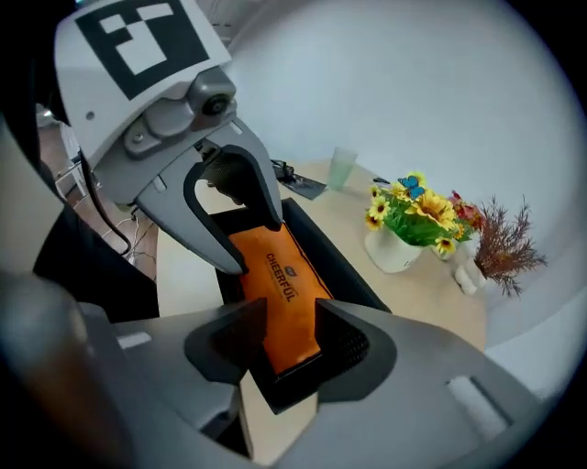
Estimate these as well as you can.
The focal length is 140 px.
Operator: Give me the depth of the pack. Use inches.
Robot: 4.7
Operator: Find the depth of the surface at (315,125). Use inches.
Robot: 39.3
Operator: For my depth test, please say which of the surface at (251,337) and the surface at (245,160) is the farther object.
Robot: surface at (245,160)
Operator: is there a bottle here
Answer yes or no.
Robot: No.
